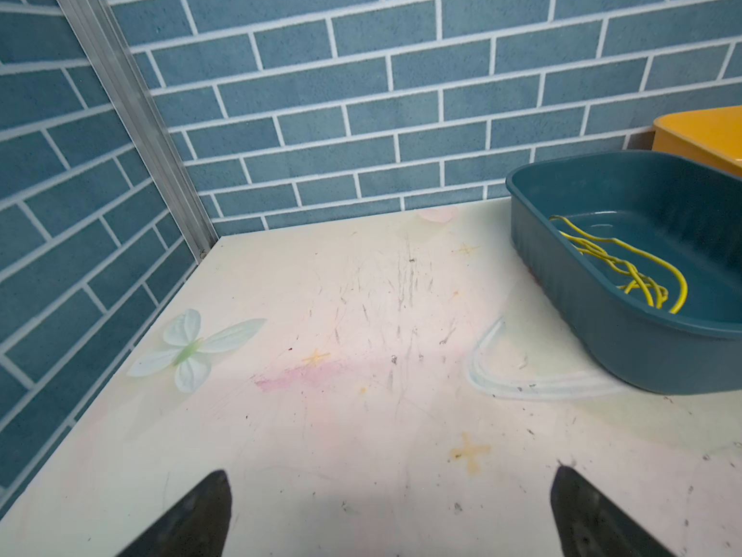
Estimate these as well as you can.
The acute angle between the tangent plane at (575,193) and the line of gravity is 11 degrees.
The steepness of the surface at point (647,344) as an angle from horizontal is 80 degrees.
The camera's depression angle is 34 degrees.
